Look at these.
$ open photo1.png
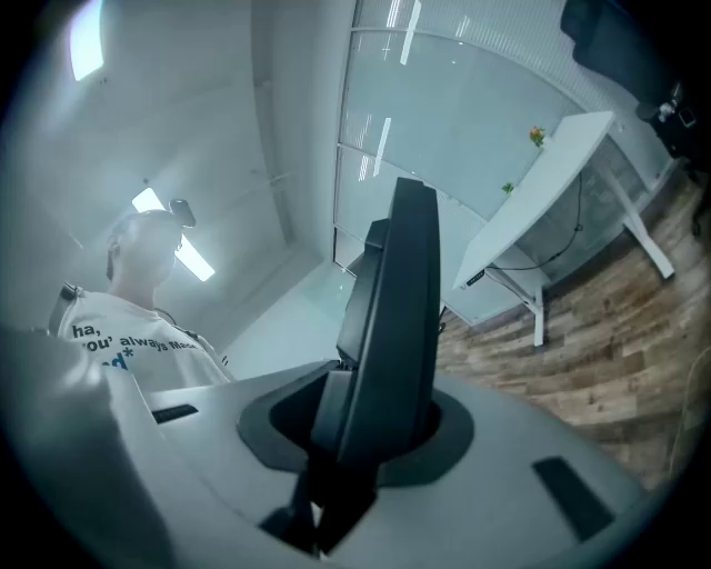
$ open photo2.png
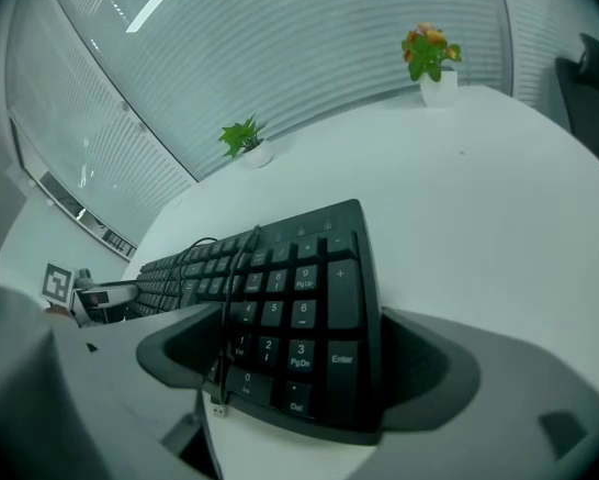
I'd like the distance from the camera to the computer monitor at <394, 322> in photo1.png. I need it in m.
0.07
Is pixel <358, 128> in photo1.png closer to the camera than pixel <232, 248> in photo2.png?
no
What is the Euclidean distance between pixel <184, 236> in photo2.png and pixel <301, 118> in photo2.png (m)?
0.39
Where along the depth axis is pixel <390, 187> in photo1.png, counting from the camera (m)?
1.39
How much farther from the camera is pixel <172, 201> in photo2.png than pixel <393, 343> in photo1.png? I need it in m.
0.51
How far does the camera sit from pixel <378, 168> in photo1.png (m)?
1.33
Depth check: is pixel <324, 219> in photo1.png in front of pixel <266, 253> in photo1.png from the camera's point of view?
yes
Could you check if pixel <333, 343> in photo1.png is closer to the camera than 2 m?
no
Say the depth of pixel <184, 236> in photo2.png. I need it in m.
0.31
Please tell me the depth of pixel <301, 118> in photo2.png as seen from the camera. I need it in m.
0.36
